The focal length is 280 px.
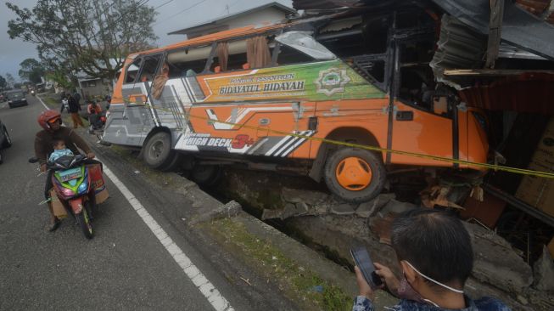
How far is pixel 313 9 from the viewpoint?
3613 millimetres

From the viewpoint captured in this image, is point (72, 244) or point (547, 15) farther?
point (72, 244)

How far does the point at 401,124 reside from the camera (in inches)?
127

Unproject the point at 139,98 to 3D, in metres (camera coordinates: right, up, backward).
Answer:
(-2.78, 1.16, -5.65)

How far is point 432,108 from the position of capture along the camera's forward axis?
315cm

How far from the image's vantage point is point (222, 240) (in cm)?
312

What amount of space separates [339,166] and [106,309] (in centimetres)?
286

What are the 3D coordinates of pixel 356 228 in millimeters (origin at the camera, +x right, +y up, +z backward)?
(995, -905, -3494)

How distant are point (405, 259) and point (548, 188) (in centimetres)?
332

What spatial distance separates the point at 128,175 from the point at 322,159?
386 centimetres

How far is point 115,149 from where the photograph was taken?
738 cm

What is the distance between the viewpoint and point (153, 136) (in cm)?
561

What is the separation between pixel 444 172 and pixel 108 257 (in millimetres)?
4039

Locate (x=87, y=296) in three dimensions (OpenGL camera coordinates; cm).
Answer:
(-173, -128, -255)

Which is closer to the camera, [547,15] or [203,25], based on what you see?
[547,15]

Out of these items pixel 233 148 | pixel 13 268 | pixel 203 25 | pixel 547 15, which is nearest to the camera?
pixel 547 15

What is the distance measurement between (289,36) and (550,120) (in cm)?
329

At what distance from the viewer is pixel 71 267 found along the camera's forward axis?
2.97 metres

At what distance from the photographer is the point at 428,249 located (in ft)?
3.64

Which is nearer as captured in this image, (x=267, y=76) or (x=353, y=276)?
(x=353, y=276)

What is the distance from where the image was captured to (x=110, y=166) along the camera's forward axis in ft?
19.8

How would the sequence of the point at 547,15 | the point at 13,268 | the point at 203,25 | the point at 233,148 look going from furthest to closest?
the point at 203,25
the point at 233,148
the point at 13,268
the point at 547,15

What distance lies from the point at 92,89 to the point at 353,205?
1630 inches
